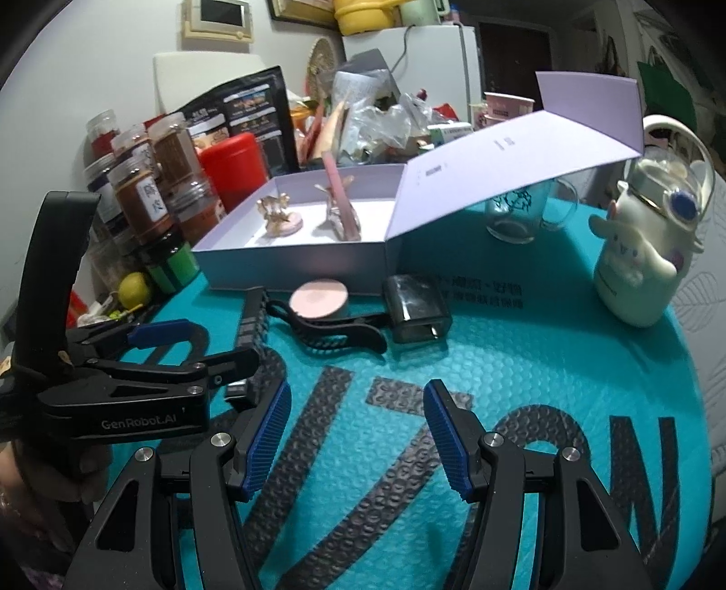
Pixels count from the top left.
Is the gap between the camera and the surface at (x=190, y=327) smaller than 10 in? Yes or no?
Yes.
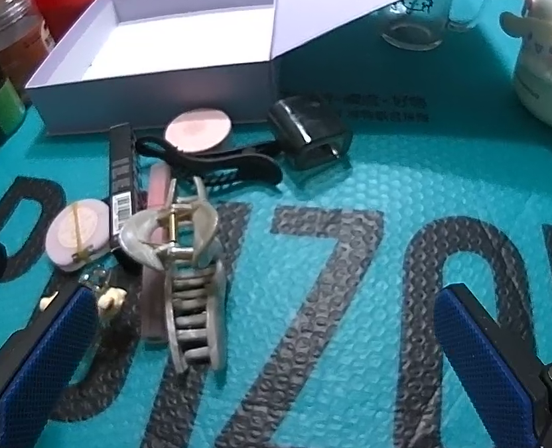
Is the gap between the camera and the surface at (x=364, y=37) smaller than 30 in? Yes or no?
Yes.
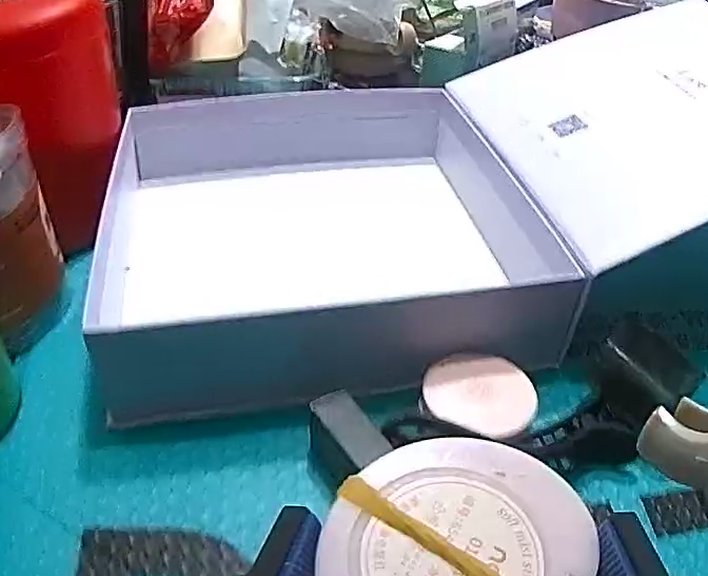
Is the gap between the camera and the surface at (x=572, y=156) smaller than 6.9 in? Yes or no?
No.
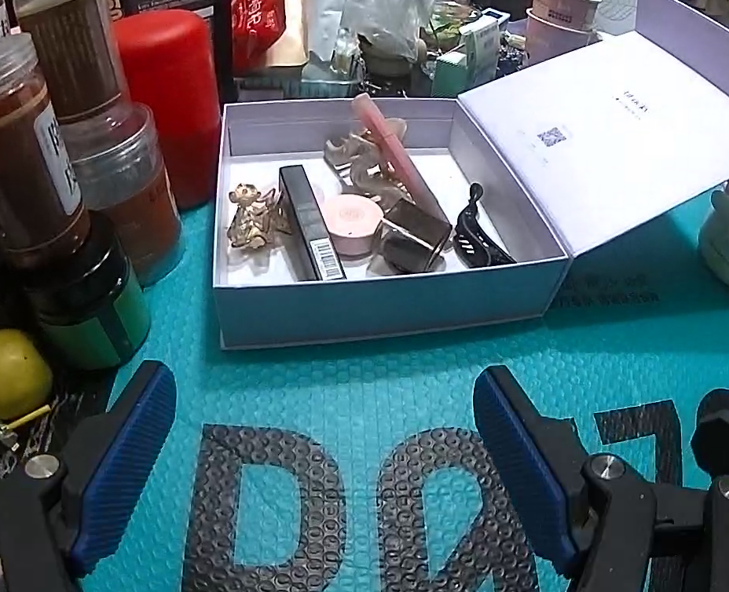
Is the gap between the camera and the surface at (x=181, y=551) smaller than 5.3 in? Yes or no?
No.
